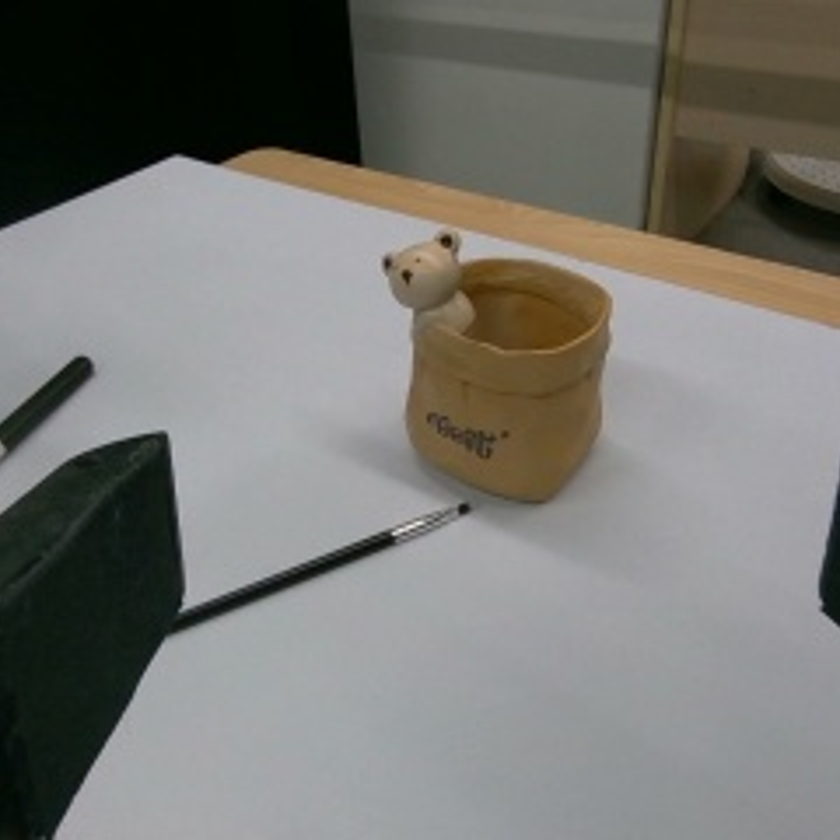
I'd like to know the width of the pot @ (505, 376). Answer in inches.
Approximately 2.9in
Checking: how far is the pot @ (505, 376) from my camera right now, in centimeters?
Approximately 27.6cm
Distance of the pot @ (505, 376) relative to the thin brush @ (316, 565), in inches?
Approximately 4.0in
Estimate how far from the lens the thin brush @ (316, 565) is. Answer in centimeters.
Approximately 29.4cm
